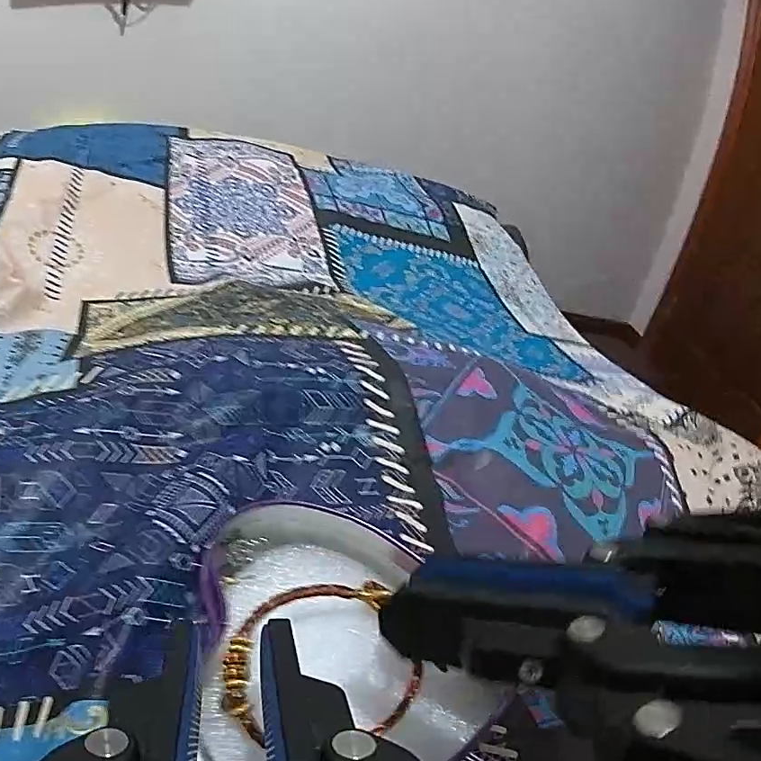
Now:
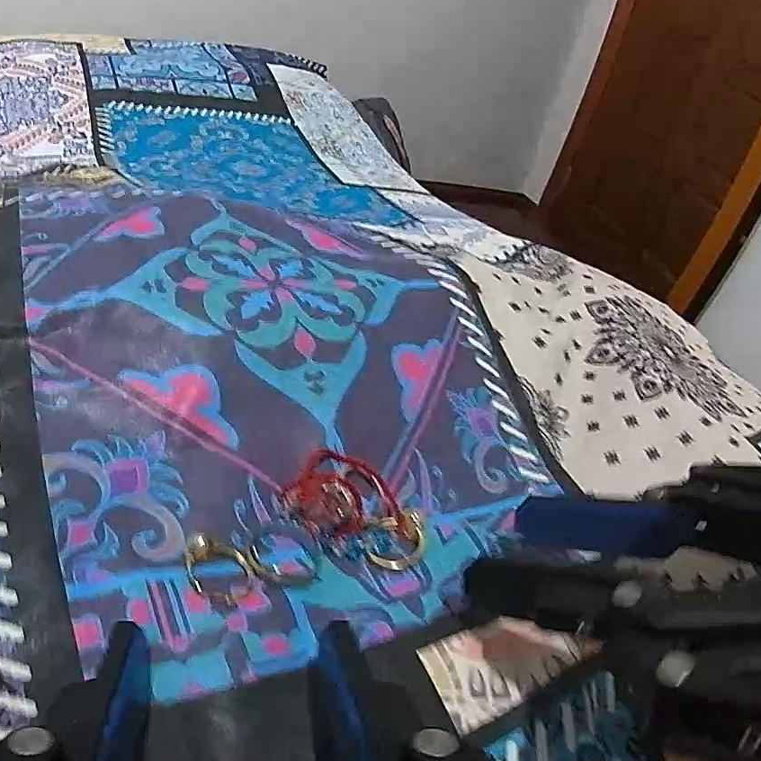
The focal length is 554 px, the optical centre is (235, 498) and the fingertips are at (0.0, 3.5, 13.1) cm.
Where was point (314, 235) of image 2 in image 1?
[572, 405]
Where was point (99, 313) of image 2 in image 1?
[481, 458]
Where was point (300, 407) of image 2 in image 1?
[597, 542]
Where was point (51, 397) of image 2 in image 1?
[457, 517]
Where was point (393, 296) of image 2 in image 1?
[633, 464]
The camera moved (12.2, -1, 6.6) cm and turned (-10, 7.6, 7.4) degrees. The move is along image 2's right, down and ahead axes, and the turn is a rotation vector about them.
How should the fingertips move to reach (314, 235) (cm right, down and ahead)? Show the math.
Same point in image 1: (572, 405)
Lens distortion: too large to triangulate
Depth by eye ~ 24.2 cm
Right of the camera ~ 3.8 cm
Down from the camera ~ -12.6 cm
From the fingertips = (right, down, depth) - fingertips = (3.8, -12.6, 24.2) - (0.0, 3.5, 13.1) = (3.8, -16.1, 11.1) cm
Would closing now pinch that exact spot? no
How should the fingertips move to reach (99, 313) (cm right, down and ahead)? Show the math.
Same point in image 1: (481, 458)
Lens distortion: too large to triangulate
Depth by eye ~ 18.0 cm
Right of the camera ~ -4.7 cm
Down from the camera ~ -6.4 cm
From the fingertips = (right, down, depth) - fingertips = (-4.7, -6.4, 18.0) - (0.0, 3.5, 13.1) = (-4.7, -9.9, 4.9) cm
Would closing now pinch that exact spot? no
